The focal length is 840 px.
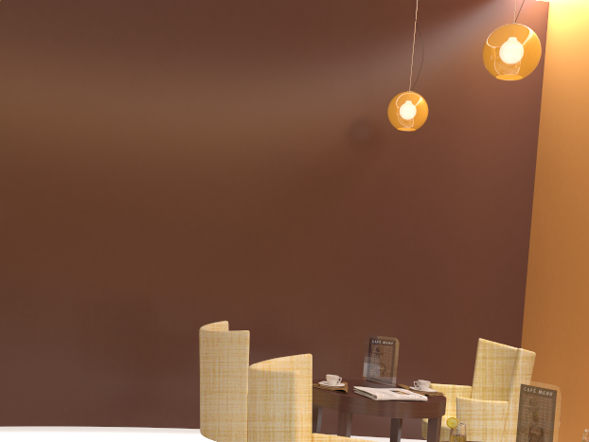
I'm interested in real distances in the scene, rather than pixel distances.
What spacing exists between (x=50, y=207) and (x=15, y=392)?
1337 millimetres

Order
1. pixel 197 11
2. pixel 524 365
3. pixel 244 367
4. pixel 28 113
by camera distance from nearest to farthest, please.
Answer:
pixel 244 367, pixel 524 365, pixel 28 113, pixel 197 11

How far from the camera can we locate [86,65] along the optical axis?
6095 mm

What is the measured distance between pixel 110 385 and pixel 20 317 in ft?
2.76

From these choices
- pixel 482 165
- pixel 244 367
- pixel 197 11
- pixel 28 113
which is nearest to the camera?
pixel 244 367

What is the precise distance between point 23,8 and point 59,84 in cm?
58

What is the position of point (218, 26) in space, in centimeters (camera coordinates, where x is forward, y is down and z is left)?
(652, -150, 59)

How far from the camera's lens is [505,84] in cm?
710

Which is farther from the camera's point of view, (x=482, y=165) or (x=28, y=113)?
(x=482, y=165)

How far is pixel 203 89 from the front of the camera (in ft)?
21.2

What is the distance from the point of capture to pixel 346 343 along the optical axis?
6737mm

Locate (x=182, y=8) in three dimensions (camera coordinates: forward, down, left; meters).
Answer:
(6.42, -1.61, 0.86)

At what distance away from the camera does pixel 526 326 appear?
6985 mm

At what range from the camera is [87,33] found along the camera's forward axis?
6.10 meters

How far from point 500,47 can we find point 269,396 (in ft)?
7.79

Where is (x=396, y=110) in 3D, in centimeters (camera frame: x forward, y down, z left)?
(624, -81, -74)

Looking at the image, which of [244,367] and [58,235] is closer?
[244,367]

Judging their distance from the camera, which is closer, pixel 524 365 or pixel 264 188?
pixel 524 365

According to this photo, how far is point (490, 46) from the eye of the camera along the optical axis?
14.8 feet

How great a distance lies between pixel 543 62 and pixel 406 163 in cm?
145

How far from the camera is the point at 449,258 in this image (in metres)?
6.95

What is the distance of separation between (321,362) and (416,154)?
186cm

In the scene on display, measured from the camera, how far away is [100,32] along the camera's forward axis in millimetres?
6148
